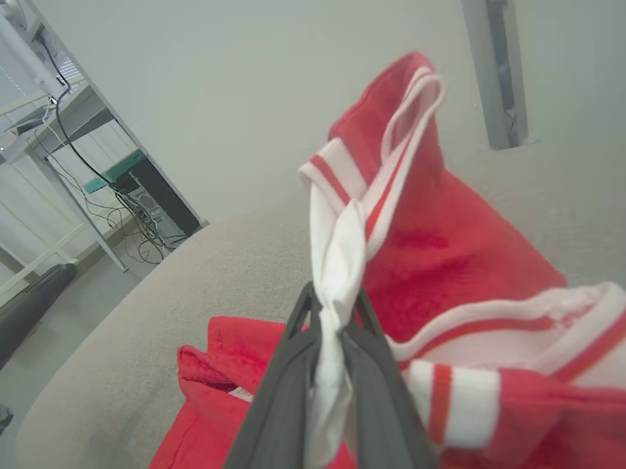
[request] How far do you reckon the surface at (115, 87) is from the surface at (180, 221) in centimetres? Leave out the unit.
[reply] 71.4
[request] the surface at (579, 52) vs the surface at (180, 221), which is further away
[reply] surface at (180, 221)
[request] Can you tell how much farther the camera is from the surface at (435, 25) than from the surface at (560, 19) in centimetres? Leave out the unit.
[reply] 7.9
[request] From this vantage point, how far off is the surface at (17, 203) in centimetres? Leave out the unit.
[reply] 184.6
[request] How much distance separates the camera from the surface at (122, 336) in centimetres? Leave out the unit.
[reply] 45.3
[request] How far back from the lens is the surface at (115, 87) in centimetres? Leave out the unit.
[reply] 94.8
[request] Give an estimate of the distance between the surface at (579, 52) and the surface at (122, 336). Measure in centimetres. Leave out the unit.
[reply] 80.6
